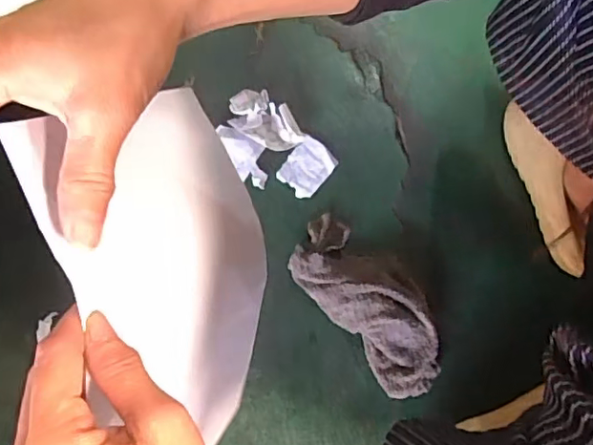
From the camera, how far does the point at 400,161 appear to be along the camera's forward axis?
0.70m

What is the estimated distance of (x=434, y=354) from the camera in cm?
59.7

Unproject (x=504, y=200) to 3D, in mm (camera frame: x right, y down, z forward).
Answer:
(253, -27, 673)

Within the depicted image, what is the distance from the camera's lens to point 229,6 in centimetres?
23.7

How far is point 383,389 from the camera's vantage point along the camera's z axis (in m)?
0.60

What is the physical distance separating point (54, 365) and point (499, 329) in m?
0.52

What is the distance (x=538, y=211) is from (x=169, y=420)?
592 mm

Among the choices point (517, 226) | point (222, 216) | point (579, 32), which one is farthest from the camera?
point (517, 226)

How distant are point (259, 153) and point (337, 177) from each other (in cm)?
10.1

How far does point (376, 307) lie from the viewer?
0.60m

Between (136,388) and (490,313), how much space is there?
19.64 inches

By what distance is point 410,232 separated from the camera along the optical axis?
2.183 feet

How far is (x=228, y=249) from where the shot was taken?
14.67 inches

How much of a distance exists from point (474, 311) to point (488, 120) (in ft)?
0.83

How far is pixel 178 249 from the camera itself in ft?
1.15

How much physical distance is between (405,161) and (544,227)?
18.9 cm

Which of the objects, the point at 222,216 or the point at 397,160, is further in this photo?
the point at 397,160

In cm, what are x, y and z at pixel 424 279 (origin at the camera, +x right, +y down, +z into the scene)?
(14.7, 6.5, 63.8)

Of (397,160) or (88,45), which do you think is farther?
(397,160)

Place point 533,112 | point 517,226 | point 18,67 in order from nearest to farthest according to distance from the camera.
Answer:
point 18,67
point 533,112
point 517,226

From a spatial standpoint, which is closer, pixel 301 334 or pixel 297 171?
pixel 301 334

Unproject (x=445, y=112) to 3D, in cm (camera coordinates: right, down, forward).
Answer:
(19.5, -14.4, 72.5)

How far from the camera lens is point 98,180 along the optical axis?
0.21 meters
